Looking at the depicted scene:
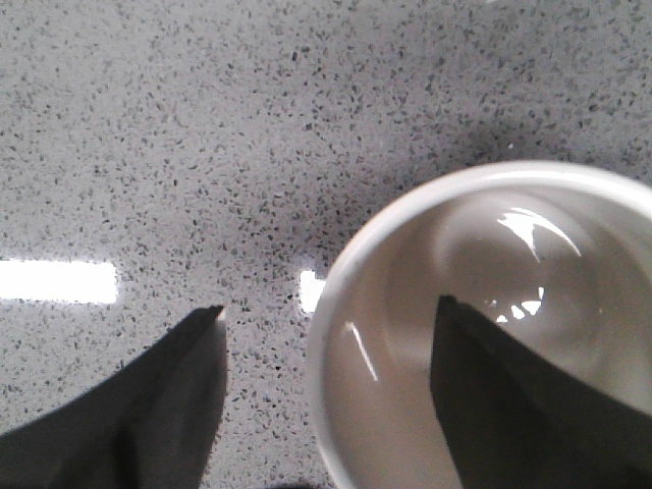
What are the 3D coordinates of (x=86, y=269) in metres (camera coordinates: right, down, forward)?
(-0.107, 0.021, 0.224)

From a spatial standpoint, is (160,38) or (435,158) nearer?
(435,158)

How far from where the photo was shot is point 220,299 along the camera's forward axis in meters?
0.210

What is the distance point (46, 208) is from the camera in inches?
8.94

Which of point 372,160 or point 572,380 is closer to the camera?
point 572,380

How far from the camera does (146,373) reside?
0.084 metres

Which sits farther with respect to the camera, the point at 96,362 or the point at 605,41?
the point at 96,362

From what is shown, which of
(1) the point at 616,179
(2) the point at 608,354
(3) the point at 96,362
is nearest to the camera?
(1) the point at 616,179

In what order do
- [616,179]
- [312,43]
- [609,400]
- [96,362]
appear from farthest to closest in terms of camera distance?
[96,362]
[312,43]
[616,179]
[609,400]

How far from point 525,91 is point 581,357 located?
96 mm

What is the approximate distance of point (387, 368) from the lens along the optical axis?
0.178m

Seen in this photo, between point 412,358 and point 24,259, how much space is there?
179 millimetres

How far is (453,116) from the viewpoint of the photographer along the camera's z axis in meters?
0.186

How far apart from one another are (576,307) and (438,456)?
0.240 feet

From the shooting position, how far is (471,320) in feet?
0.341

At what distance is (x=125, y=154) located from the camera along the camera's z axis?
0.217 m

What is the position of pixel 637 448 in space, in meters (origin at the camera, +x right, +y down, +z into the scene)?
(0.039, 0.029, 0.063)

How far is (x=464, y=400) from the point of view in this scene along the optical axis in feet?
0.329

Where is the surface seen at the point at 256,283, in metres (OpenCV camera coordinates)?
(-0.029, 0.026, 0.207)

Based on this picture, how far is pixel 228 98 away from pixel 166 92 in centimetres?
2.8

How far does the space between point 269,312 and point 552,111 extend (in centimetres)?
13.2

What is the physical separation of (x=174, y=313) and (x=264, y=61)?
0.368 feet

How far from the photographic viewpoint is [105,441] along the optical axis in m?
0.065
